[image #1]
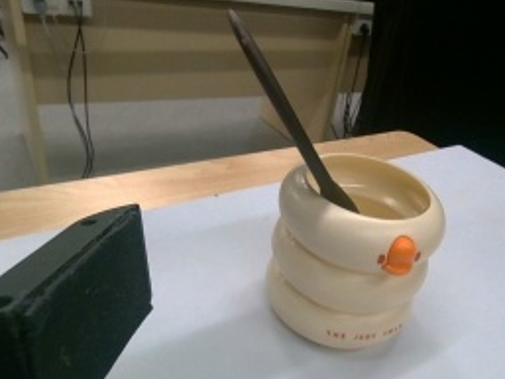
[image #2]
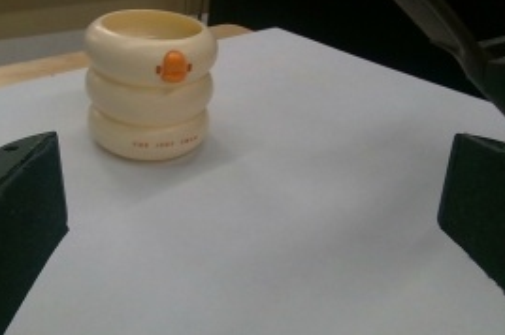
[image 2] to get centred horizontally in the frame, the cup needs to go right.
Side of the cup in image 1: right.
